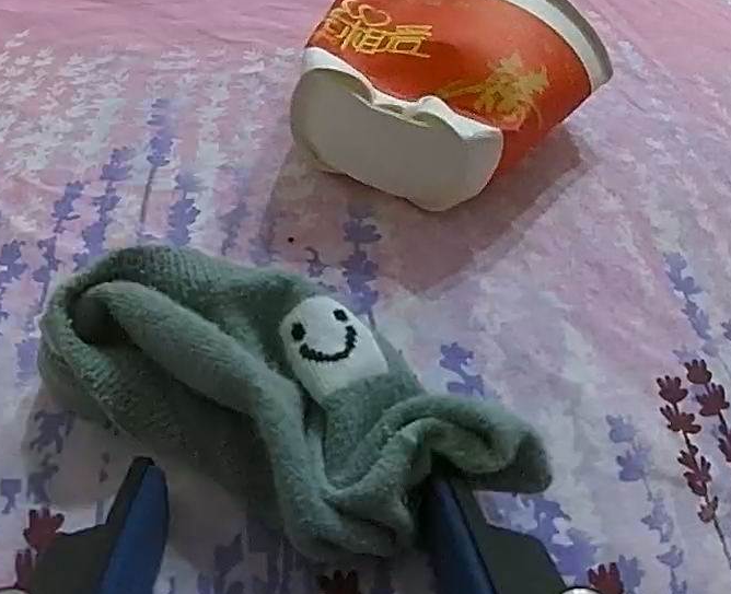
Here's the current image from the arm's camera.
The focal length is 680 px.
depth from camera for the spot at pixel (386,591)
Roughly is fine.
roughly 4in
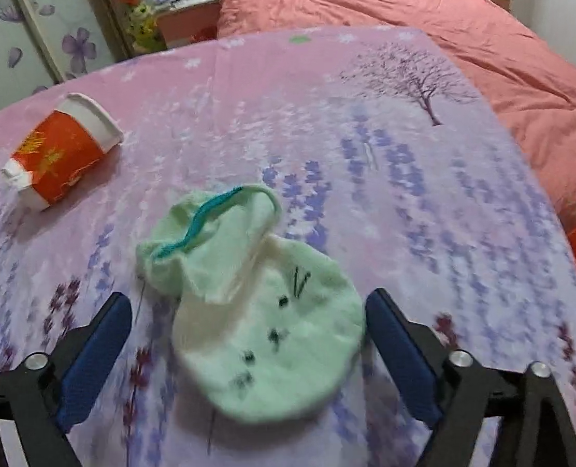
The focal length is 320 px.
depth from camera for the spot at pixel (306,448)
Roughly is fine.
roughly 4in
